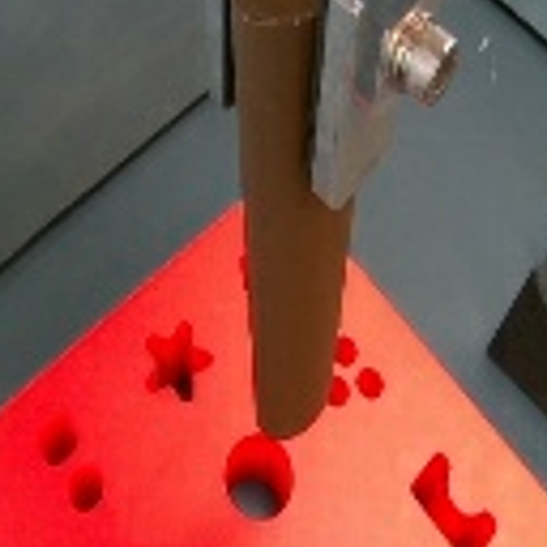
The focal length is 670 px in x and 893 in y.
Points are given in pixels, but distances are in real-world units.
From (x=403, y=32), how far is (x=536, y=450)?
14.36 inches

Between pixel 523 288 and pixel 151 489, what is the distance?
231 mm

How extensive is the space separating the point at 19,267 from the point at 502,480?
31.2 cm

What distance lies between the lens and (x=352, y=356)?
38.9 cm

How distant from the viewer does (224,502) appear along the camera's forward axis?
13.33 inches

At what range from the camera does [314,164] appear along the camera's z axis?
0.133 metres

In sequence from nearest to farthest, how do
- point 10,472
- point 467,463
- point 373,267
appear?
1. point 10,472
2. point 467,463
3. point 373,267

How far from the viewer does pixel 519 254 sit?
48.5cm

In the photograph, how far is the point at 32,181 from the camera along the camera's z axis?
437 mm

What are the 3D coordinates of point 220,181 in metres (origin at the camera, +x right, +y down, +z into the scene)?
(-0.039, -0.050, 0.485)

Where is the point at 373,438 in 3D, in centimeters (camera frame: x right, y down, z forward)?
(5.4, 6.6, 36.2)

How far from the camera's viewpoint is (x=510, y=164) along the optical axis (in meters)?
0.521

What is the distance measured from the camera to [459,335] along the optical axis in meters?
0.452

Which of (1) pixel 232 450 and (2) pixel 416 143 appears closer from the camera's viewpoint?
(1) pixel 232 450

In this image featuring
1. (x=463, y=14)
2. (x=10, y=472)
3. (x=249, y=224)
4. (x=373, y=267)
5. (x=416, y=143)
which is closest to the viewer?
(x=249, y=224)

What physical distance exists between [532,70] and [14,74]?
1.357 feet

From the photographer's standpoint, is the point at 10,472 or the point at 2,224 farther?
the point at 2,224

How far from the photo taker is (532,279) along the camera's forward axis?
1.290 feet

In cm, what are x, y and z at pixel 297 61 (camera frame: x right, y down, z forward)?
(0.4, -3.0, 12.4)

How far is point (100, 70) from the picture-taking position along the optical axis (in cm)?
45.7

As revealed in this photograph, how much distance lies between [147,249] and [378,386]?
0.173 metres

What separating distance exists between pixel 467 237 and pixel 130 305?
249 millimetres

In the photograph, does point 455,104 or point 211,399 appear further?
point 455,104
